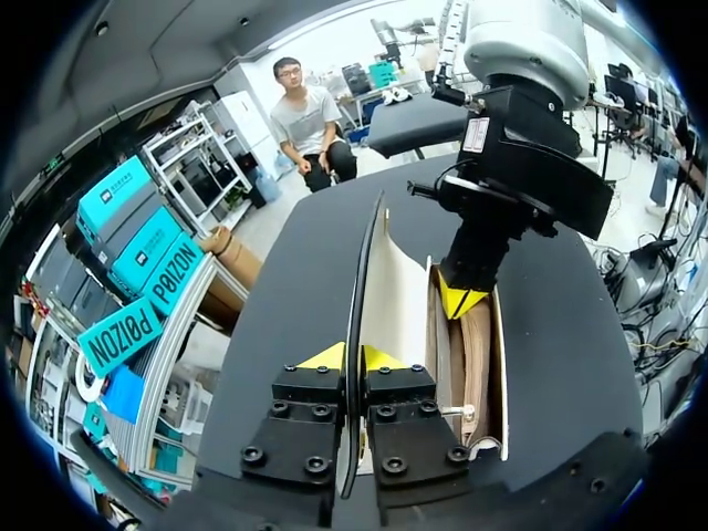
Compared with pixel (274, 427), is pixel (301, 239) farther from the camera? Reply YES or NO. YES
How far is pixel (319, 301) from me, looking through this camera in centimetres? 41.4 cm
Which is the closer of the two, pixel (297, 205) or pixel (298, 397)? Pixel (298, 397)
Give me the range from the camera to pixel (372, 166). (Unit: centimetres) 272.9 cm
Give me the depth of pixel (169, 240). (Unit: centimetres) 74.7 cm
